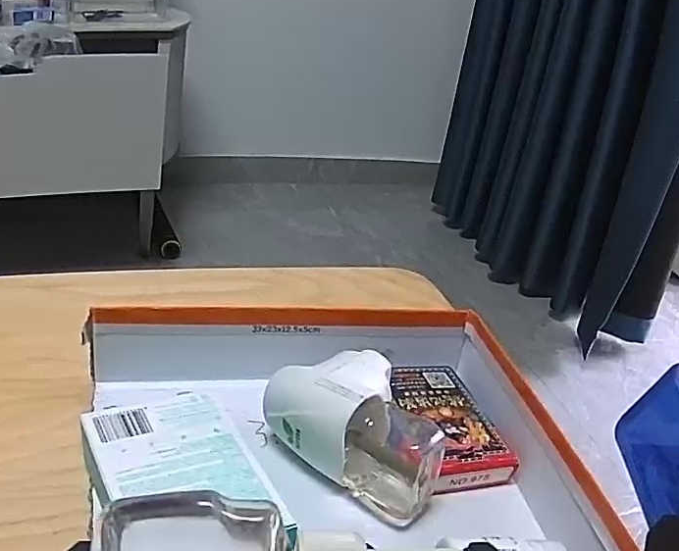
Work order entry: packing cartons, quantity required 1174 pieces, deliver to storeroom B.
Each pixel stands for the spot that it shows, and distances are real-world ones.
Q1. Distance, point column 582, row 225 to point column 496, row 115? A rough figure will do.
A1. Roughly 1 ft.

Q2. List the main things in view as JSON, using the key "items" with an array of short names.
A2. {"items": ["table", "shallow open box", "white and pale green box with a barcode", "white container with a clear part", "red and black box", "curtain", "white cabinet", "blue object at the right edge"]}

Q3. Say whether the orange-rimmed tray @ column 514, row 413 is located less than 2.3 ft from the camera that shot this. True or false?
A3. True.

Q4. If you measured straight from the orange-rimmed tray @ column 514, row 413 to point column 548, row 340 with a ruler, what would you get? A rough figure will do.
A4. Roughly 3 ft.

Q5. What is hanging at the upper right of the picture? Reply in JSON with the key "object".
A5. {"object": "dark blue curtain"}

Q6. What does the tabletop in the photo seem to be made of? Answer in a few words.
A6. Light-coloured wood

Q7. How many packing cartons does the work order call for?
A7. The work order calls for 1174 pieces.

